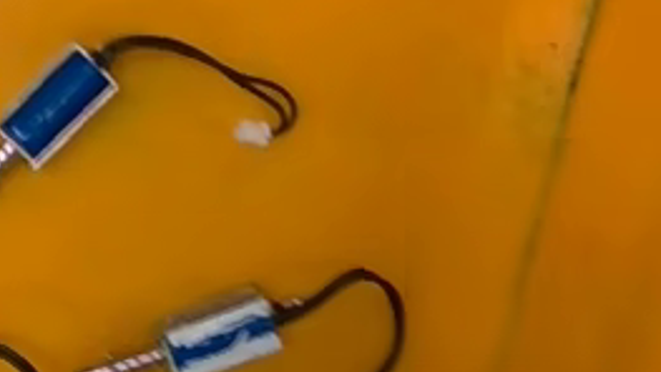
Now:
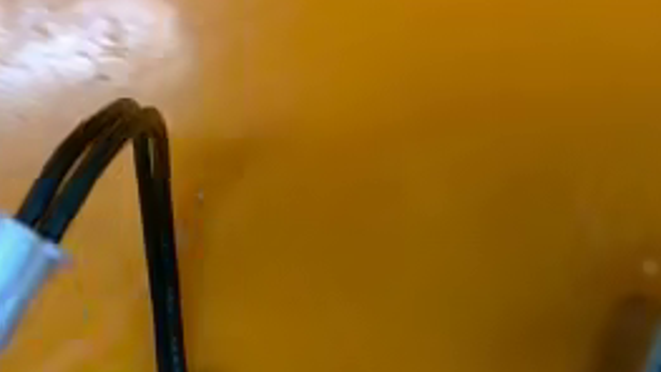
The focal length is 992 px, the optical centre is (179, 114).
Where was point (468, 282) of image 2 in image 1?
[10, 15]
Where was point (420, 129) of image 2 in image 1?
out of view
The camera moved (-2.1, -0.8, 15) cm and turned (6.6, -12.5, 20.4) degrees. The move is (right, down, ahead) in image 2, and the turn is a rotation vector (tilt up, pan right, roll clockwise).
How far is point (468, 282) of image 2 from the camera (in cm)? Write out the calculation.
Match in image 1: (10, 15)
Lens distortion: small
With the camera's turn undone = (10, 15) rotated by (-6.6, 12.5, -20.4) degrees = (221, 154)
Shift in x = 221 - 468 = -247 px
Pixels from centre = 221 - 179 = 42 px
Depth = (focal length * move right - pixels from centre * move ahead) / shift = (992 * (-2.1) - 42 * 15) / (-247) = (-2083.2 - 630) / (-247) = -2713.2 / (-247) = 11.0 cm
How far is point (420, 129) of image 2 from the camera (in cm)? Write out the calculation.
Match in image 1: out of view, so can't triangulate
Estimated depth ~ 11.1 cm
